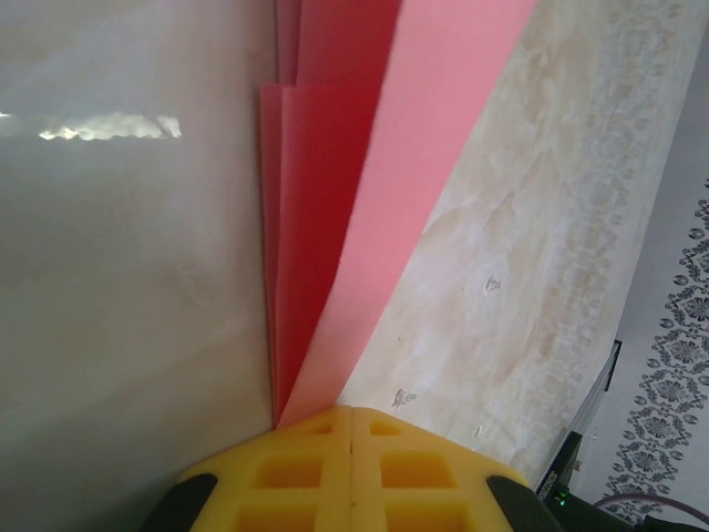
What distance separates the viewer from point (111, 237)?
0.049 metres

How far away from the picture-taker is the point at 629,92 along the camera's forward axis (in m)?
0.231

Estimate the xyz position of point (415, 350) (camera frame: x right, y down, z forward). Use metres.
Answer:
(0.018, 0.021, 0.115)

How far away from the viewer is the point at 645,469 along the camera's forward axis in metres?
0.599

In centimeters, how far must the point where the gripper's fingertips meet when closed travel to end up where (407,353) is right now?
2.6

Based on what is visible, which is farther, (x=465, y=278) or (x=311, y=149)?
(x=465, y=278)

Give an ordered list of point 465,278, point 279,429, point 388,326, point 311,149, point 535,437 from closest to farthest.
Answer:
point 311,149
point 279,429
point 388,326
point 465,278
point 535,437

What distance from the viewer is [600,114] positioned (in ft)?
0.650

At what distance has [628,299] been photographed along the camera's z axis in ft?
1.835

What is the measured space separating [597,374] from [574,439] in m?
0.090

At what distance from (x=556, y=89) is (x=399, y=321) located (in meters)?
0.101

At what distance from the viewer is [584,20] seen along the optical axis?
14.8cm

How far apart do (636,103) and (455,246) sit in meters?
0.218

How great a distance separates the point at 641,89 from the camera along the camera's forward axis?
25.5cm

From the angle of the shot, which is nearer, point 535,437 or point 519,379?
point 519,379

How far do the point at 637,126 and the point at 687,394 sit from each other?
1.447 feet

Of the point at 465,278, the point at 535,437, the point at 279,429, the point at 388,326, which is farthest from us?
the point at 535,437

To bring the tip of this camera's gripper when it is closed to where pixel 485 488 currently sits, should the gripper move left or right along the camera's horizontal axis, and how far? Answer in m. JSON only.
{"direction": "right", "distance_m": 0.018}

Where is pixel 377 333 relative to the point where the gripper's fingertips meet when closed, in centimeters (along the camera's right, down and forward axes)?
(0.6, -2.0, 0.4)

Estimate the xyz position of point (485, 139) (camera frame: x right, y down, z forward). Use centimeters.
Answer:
(3.6, -3.4, 11.4)

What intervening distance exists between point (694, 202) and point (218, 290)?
60.7 cm

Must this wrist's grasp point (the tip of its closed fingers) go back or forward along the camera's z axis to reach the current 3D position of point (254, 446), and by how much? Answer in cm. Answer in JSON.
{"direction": "back", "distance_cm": 2.1}

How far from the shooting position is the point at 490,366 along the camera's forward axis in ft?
0.552

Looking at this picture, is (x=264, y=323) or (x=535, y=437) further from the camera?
(x=535, y=437)

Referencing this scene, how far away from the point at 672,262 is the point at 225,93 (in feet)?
2.034

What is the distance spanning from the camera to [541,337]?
223 mm

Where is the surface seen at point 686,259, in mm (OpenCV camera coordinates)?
(403, -12, 512)
